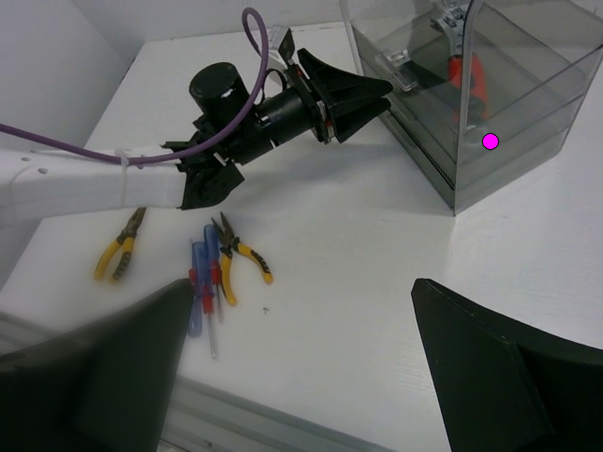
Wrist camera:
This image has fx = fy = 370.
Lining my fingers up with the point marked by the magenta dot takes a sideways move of 0.19 metres to the right.
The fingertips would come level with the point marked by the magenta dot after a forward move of 0.23 metres.
